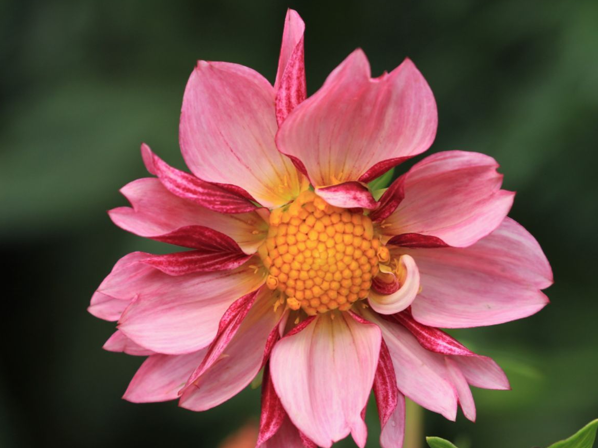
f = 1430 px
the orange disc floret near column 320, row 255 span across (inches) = 0.8
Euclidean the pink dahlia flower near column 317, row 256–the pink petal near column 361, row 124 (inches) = 1.0
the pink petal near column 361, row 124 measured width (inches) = 1.0
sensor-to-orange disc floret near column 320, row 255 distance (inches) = 9.6
